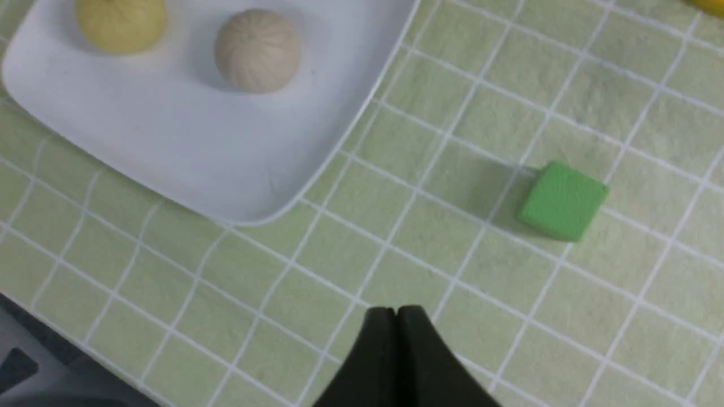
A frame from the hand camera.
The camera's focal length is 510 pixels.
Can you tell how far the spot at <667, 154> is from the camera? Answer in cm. 30.0 cm
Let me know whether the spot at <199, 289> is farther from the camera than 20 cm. yes
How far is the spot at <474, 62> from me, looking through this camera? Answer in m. 0.321 m
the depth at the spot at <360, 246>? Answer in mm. 321 mm
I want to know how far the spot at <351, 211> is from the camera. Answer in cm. 32.4 cm
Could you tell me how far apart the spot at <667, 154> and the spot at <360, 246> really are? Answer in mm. 188 mm
